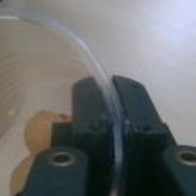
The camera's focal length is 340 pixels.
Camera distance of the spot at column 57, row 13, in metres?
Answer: 0.339
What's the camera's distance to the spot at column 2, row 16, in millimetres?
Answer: 125
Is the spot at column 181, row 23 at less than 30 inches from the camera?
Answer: yes
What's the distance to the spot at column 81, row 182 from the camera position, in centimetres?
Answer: 6.5
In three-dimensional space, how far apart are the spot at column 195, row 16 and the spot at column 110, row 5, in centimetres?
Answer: 9.4
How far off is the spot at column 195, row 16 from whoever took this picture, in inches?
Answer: 14.6
